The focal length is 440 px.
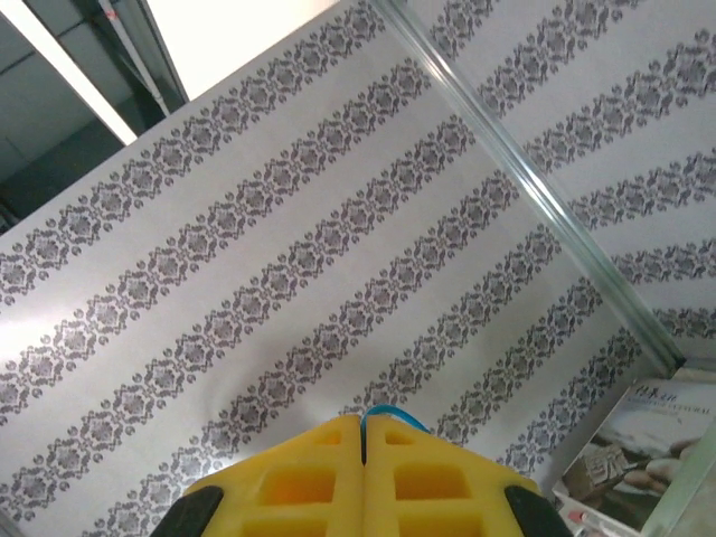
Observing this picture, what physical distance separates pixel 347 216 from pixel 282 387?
312 millimetres

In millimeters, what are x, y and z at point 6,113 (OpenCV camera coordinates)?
(-2632, -1194, 3256)

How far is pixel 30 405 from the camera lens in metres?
0.655

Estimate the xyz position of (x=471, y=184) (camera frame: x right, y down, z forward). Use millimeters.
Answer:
(213, -167, 825)

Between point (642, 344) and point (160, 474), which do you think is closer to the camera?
point (160, 474)

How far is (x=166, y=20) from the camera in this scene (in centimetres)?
212.5

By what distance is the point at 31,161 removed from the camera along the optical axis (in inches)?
145.83

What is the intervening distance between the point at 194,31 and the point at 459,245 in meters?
1.866

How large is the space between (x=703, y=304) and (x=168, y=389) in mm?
894

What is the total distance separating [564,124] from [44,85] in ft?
12.754

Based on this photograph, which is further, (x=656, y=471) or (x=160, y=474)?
(x=160, y=474)

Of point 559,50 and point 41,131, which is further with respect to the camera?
point 41,131

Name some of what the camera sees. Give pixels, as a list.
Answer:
- blue cable (386, 410)

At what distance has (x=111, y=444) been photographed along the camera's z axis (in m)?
0.675

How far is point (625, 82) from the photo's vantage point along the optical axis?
581mm

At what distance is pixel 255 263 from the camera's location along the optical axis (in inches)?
28.99

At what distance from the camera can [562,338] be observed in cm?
84.2

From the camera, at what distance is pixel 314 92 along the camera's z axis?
775mm
